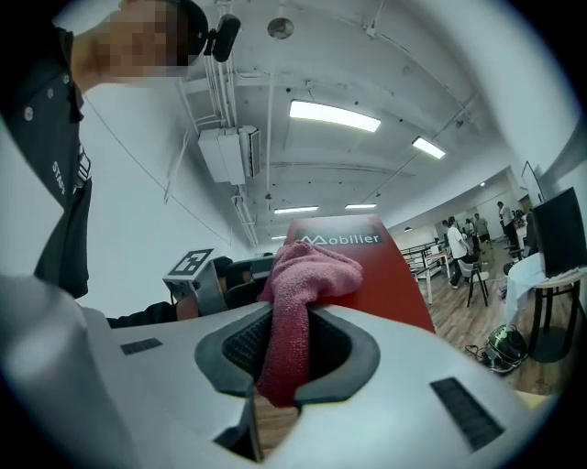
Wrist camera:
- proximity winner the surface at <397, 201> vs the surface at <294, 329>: surface at <294, 329>
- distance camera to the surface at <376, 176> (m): 3.49
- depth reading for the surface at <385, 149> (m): 2.50
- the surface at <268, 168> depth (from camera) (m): 2.16
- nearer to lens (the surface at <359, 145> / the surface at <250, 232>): surface at <359, 145>
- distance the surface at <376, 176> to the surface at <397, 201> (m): 1.56
